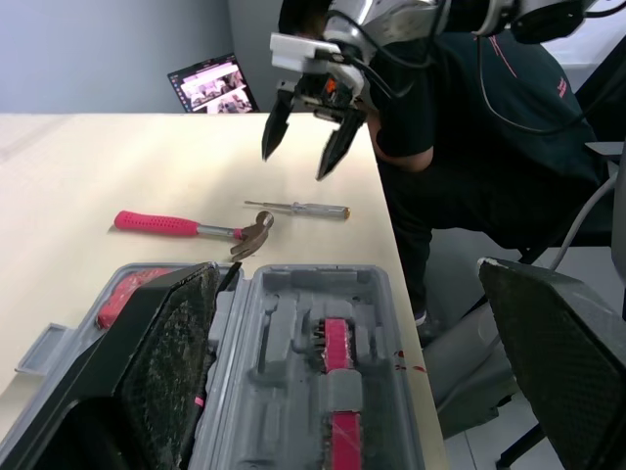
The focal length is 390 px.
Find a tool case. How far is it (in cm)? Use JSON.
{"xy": [303, 391], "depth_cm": 25.3}
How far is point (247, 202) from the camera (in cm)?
45.9
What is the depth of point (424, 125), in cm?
79.9
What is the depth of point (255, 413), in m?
0.239
